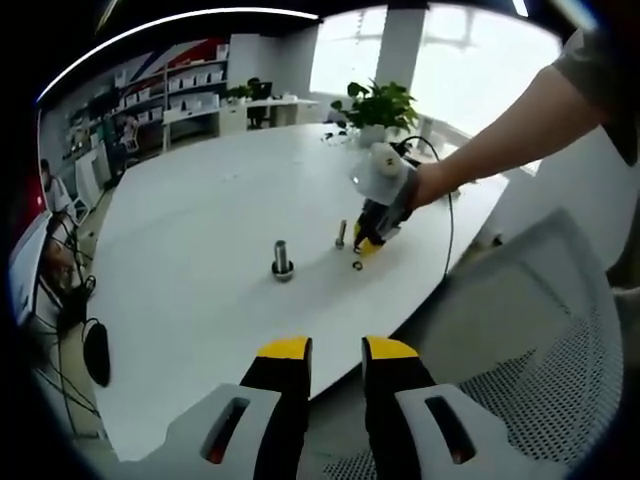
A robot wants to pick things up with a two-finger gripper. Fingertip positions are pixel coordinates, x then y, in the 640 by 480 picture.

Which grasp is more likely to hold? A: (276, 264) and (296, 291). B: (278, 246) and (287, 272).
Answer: B

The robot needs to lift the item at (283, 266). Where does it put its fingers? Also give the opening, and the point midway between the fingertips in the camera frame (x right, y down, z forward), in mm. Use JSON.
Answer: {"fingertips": [[267, 249], [295, 269]], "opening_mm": 61, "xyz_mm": [-80, 23, 317]}

